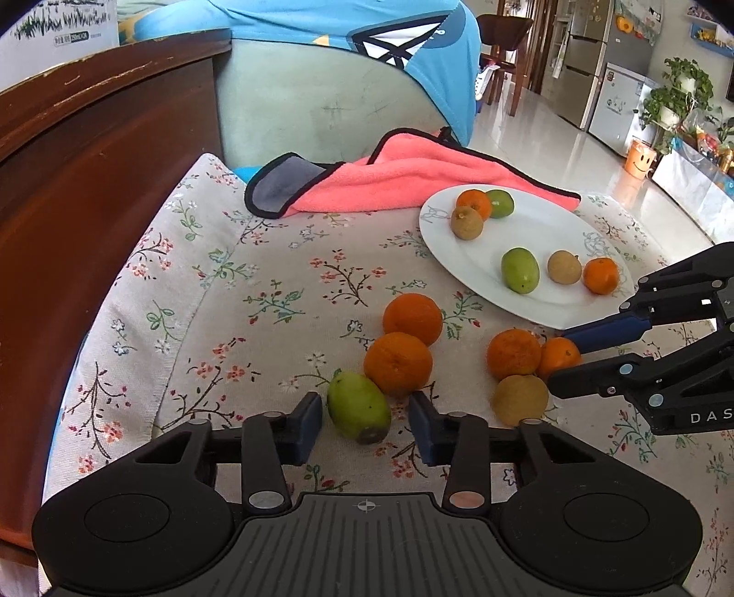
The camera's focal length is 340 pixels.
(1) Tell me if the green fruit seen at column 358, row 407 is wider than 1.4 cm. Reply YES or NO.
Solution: YES
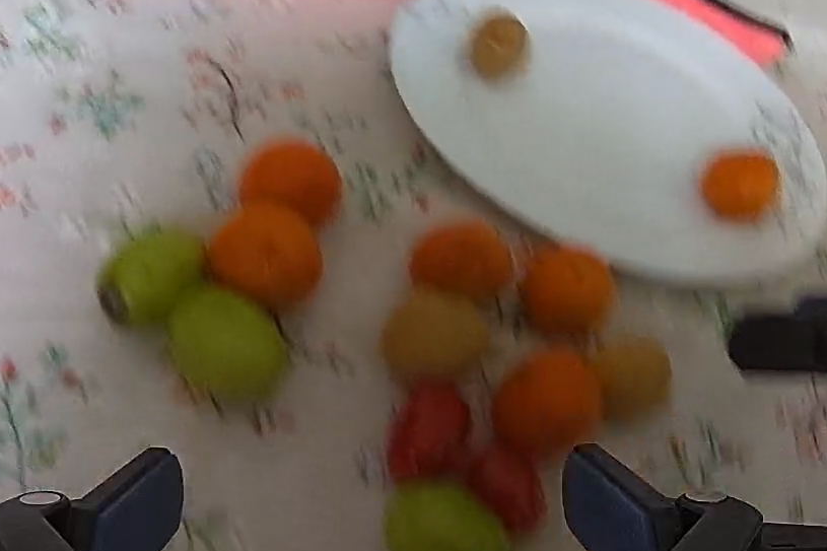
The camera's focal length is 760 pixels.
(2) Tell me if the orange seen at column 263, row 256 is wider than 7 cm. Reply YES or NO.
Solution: NO
